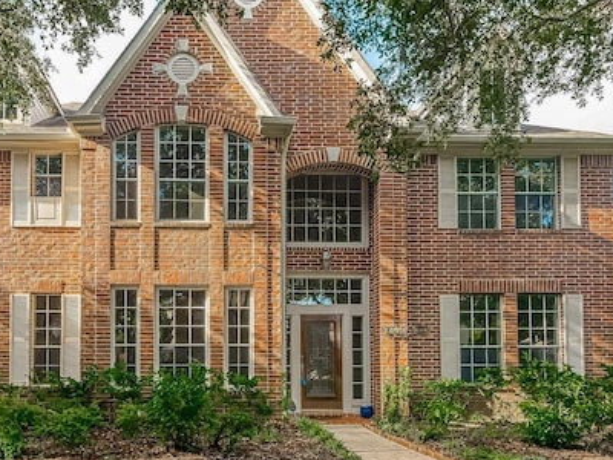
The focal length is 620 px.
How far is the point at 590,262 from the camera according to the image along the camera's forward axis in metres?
13.1

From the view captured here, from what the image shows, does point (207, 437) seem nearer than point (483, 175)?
Yes

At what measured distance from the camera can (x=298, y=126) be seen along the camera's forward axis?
12.5m

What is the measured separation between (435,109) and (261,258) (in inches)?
157

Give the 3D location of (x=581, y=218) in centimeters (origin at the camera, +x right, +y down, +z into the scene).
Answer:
(547, -23, 1311)

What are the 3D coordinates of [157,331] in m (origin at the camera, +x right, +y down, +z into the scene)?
(-2.61, 1.78, 10.69)

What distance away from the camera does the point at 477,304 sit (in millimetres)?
12828

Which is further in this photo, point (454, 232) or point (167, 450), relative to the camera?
point (454, 232)

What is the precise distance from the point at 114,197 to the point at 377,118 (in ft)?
16.0

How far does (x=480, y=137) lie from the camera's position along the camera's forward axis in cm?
1262

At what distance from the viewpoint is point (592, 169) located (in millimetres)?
13183

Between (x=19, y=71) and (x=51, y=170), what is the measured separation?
270cm

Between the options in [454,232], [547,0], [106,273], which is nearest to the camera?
[547,0]

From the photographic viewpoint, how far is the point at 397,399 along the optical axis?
11948 millimetres

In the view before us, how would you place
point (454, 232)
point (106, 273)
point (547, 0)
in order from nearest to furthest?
1. point (547, 0)
2. point (106, 273)
3. point (454, 232)

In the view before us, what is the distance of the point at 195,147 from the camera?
36.0 feet

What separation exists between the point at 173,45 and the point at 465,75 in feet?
17.4

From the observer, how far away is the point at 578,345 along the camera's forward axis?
505 inches

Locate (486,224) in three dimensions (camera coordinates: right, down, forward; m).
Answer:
(3.59, -0.11, 12.97)

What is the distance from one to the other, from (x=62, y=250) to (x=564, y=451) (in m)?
9.12

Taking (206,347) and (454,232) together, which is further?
(454,232)

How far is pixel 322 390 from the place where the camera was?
516 inches

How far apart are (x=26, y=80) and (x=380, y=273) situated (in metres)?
7.29
